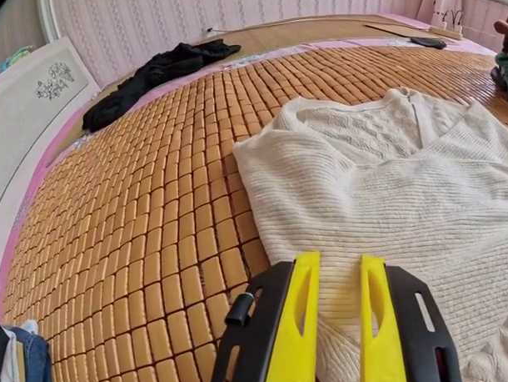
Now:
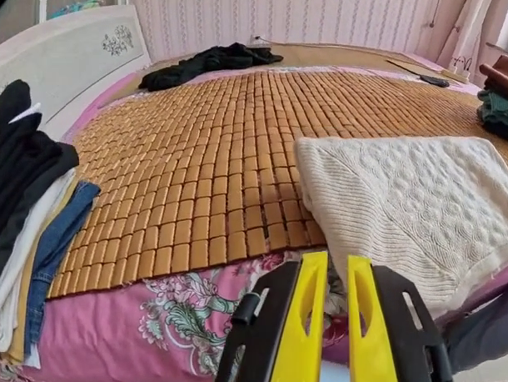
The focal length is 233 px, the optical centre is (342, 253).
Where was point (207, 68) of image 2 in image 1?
[151, 85]
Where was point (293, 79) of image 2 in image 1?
[256, 73]
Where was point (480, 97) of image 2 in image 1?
[499, 61]
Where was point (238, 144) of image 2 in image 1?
[187, 225]
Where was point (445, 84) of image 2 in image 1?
[442, 45]
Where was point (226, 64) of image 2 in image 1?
[172, 73]
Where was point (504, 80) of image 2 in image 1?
out of view
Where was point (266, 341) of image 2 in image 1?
on the gripper
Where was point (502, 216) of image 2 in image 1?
out of view
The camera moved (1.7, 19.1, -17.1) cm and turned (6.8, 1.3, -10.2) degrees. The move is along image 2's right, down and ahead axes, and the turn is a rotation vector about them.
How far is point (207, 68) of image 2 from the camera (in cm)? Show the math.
Match in image 1: (151, 85)
Lens distortion: too large to triangulate
Estimated depth ≈ 82.6 cm
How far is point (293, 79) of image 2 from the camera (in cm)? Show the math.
Match in image 1: (256, 73)
Lens distortion: too large to triangulate
Estimated depth ≈ 79.0 cm
